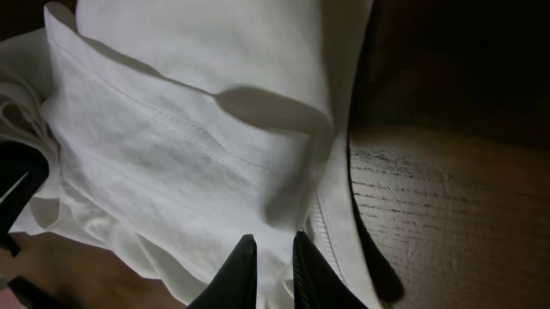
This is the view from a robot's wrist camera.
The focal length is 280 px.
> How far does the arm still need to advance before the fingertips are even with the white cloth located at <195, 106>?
5.4cm.
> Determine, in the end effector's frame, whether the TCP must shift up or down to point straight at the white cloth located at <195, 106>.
Up.
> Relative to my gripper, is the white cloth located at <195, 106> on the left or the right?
Left.
